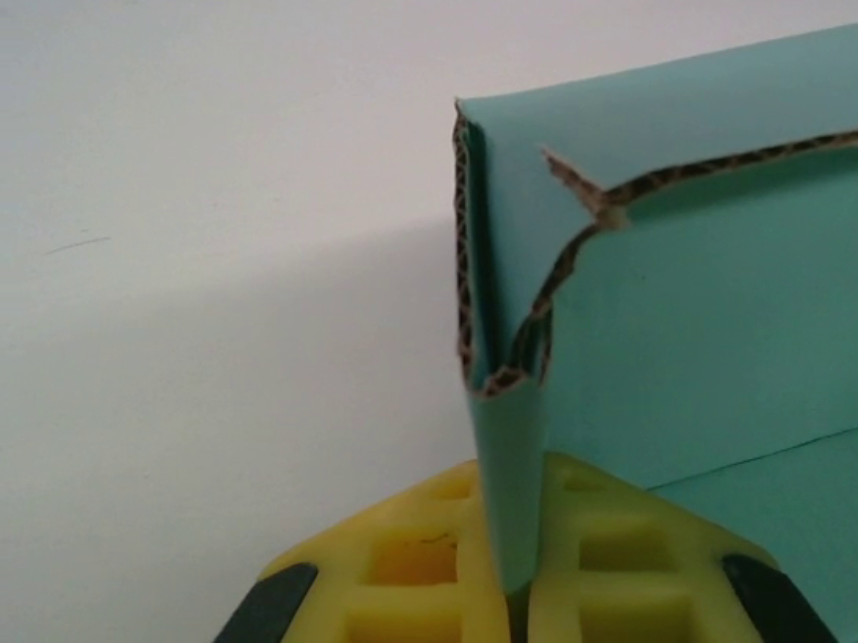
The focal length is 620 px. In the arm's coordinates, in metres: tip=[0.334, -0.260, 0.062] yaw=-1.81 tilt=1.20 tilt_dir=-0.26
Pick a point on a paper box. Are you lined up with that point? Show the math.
Paper box: at (693, 324)
Where the gripper would land if it went straight down: (498, 589)
Offset right in the image ≈ 0.038 m
Offset up in the image ≈ 0.037 m
Image right, in the arm's axes = (cos(yaw), sin(yaw)) = (cos(-1.81), sin(-1.81)) = (-0.237, -0.972)
Image up, in the arm's axes = (-sin(yaw), cos(yaw)) = (0.972, -0.237)
Move = offset right * image right + offset up * image up = 0.038 * (-0.237, -0.972) + 0.037 * (0.972, -0.237) = (0.027, -0.046) m
New position = tip + move = (0.334, -0.260) + (0.027, -0.046) = (0.361, -0.306) m
Length of the move = sqrt(0.027^2 + (-0.046)^2) = 0.053 m
Lined up (within 0.02 m)? 0.053 >= 0.02, so no
